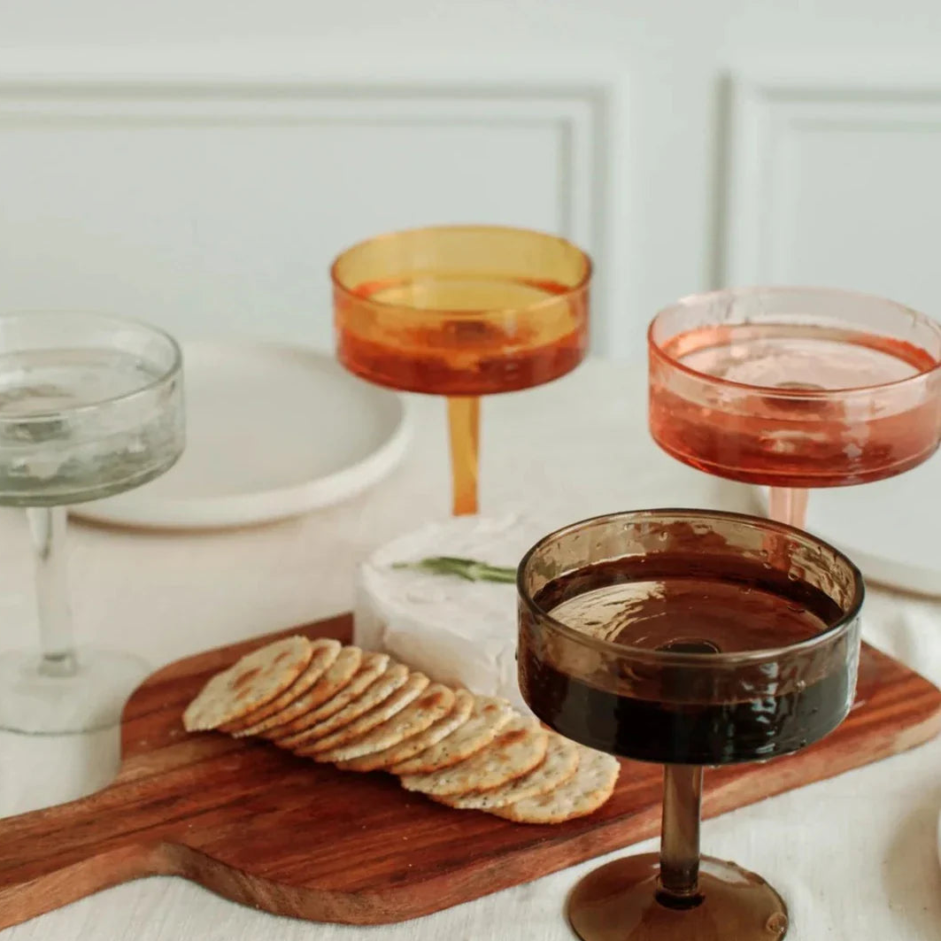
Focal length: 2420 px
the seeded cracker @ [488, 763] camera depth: 81.3 centimetres
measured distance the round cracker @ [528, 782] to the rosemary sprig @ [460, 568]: 11.5 centimetres
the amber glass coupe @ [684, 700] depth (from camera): 67.8 centimetres
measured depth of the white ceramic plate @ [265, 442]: 110.2 centimetres
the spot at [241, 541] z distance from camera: 102.6 centimetres
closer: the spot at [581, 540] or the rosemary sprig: the spot at [581, 540]
